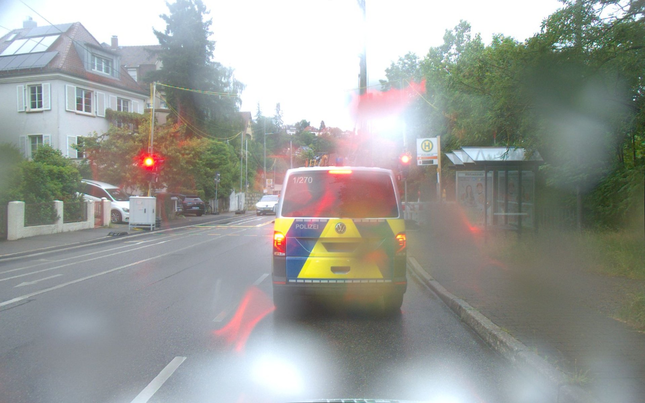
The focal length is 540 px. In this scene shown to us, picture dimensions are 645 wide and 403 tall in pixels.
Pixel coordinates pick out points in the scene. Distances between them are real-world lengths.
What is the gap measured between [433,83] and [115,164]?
20050 millimetres

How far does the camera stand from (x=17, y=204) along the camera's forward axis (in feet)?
56.1

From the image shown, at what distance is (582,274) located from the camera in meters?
10.1

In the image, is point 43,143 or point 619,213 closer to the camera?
point 619,213

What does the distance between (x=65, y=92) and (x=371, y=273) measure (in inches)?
1289

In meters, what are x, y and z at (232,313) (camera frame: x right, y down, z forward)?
(-1.29, 1.48, 7.33)

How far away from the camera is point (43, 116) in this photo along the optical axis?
1334 inches

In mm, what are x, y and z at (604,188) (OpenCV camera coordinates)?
(8992, -299, 17623)

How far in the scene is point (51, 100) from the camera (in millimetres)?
33700

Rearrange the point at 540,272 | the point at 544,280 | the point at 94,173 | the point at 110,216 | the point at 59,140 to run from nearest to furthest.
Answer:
the point at 544,280 < the point at 540,272 < the point at 110,216 < the point at 94,173 < the point at 59,140

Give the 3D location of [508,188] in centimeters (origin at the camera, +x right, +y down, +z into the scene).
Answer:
(583, -30, 1748)

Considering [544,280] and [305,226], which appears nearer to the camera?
[305,226]

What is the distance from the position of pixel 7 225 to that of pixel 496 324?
16277mm

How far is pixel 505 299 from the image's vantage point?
24.9 feet

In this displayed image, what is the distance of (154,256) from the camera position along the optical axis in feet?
44.7

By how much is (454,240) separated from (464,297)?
9527 mm

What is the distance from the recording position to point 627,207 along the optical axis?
63.0 ft

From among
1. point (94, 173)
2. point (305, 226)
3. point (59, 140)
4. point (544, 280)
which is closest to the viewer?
point (305, 226)

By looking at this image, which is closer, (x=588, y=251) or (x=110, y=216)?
(x=588, y=251)

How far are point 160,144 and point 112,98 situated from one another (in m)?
12.3

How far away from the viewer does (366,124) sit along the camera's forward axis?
191 feet

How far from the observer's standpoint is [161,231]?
22573mm

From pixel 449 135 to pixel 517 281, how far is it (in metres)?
18.2
